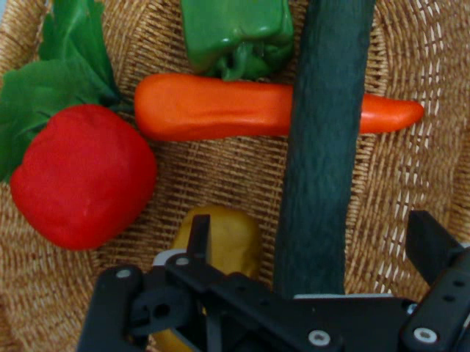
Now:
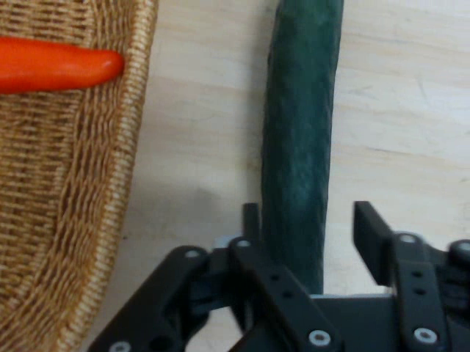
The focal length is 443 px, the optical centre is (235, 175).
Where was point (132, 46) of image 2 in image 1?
out of view
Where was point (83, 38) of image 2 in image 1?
[378, 87]
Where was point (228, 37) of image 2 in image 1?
out of view
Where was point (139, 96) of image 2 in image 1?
out of view
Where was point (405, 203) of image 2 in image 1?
out of view
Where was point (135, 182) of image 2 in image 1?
hidden
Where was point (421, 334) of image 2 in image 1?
on the gripper
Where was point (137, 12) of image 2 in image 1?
out of view
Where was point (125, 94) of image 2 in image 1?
out of view
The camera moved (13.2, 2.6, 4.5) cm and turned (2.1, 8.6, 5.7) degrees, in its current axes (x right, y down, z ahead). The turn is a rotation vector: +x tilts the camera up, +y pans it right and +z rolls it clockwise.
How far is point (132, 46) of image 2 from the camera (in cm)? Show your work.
Match in image 1: out of view, so can't triangulate
Depth ≈ 19.3 cm
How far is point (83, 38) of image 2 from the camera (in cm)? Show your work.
Match in image 1: (378, 87)
Lens distortion: small
Corrected for the turn = (378, 87) rotated by (-2.1, -8.6, -5.7) degrees = (299, 97)
Disparity in x = 299 − 83 = 216 px
Pixels from centre = 299 − 235 = 64 px
Depth = (focal length × move right − pixels from centre × move ahead) ÷ disparity = (443 × 13.2 − 64 × 4.5) ÷ 216 = (5847.6 − 288) ÷ 216 = 5559.6 ÷ 216 = 25.7 cm
